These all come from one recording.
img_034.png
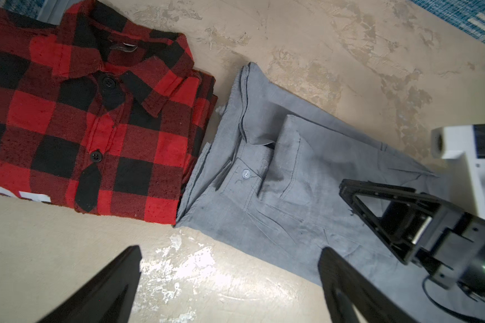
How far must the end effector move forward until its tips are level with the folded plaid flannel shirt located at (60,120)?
Approximately 0.146 meters

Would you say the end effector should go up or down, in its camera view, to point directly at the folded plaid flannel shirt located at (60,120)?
Up

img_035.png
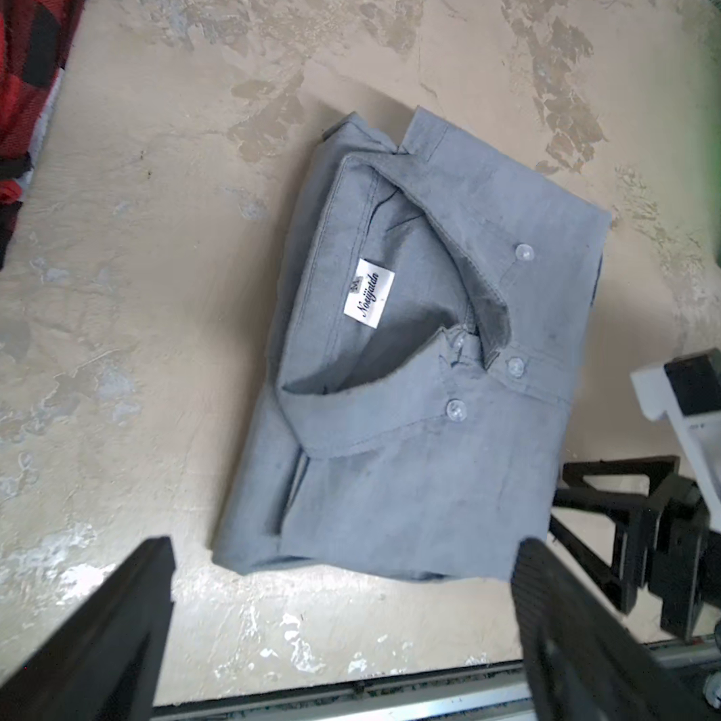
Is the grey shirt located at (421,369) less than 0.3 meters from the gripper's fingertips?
Yes

